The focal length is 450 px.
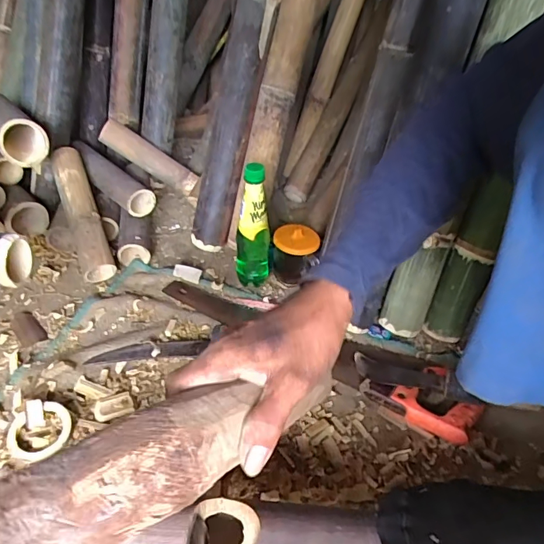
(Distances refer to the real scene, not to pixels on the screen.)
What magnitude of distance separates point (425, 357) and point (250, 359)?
1.513 ft

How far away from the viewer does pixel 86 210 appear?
0.762 m

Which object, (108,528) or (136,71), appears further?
(136,71)

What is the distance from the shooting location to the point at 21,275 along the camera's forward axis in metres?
0.522

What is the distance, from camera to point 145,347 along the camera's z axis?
0.654 metres

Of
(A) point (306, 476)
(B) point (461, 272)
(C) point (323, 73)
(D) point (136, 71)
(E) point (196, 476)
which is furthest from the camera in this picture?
(C) point (323, 73)

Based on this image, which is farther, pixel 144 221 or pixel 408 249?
pixel 144 221

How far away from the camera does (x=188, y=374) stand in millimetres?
324

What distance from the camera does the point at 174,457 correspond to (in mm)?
278

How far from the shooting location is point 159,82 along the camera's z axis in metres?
0.892

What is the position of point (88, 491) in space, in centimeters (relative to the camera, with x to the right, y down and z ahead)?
(-10.6, 12.7, 25.5)

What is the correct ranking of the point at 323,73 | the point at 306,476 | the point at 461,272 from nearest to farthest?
the point at 306,476 < the point at 461,272 < the point at 323,73

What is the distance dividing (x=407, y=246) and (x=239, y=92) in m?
0.501

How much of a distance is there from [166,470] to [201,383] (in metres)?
0.067

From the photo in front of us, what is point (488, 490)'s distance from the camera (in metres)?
0.425

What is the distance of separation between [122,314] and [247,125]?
0.375 meters

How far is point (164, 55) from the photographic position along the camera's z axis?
0.933 meters

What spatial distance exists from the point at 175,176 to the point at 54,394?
0.518 m

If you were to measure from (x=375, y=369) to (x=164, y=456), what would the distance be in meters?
0.427

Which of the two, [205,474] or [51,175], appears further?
[51,175]

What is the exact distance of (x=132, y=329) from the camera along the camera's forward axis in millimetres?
688

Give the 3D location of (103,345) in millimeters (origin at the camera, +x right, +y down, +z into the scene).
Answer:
(-248, 109, 653)

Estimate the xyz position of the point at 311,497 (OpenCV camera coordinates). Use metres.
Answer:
(0.044, 0.252, 0.497)
